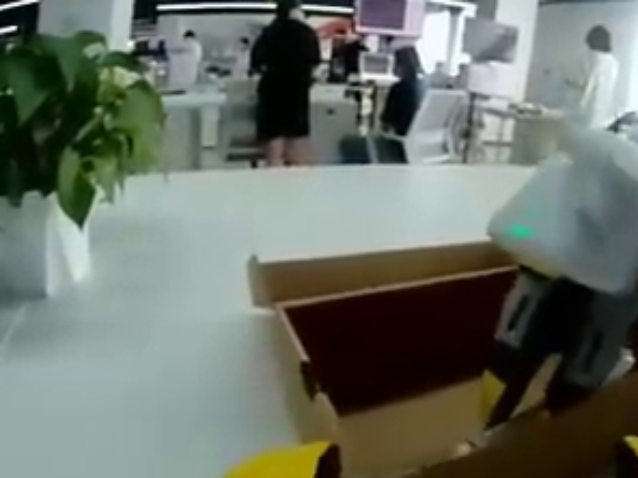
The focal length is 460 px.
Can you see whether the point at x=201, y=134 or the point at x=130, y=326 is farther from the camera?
The point at x=201, y=134 is more distant.
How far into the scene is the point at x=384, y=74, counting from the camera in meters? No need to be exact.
The camera is 3.3 metres from the point at x=384, y=74.
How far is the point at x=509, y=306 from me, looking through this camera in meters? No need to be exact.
I'd estimate 0.3 metres.
